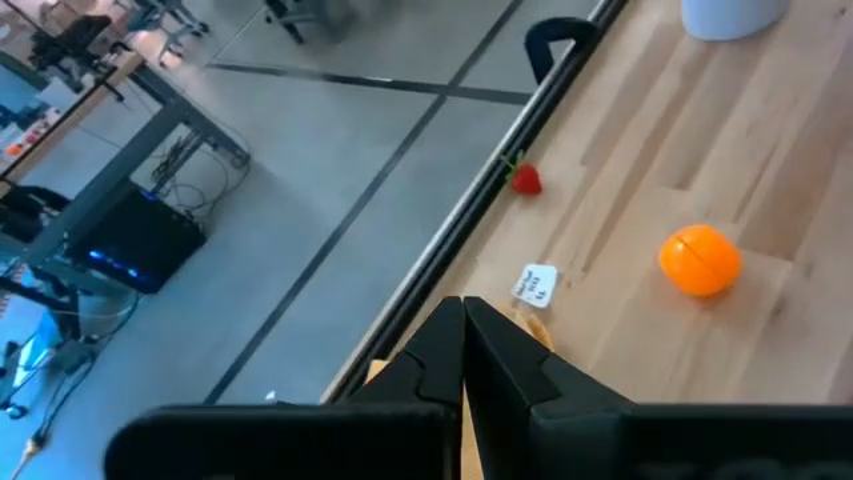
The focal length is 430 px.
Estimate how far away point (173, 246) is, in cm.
237.5
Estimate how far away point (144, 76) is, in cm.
225.6
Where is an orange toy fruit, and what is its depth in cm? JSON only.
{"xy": [697, 258], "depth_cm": 32.1}
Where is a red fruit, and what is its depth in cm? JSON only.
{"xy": [525, 184], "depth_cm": 46.9}
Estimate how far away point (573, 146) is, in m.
0.49
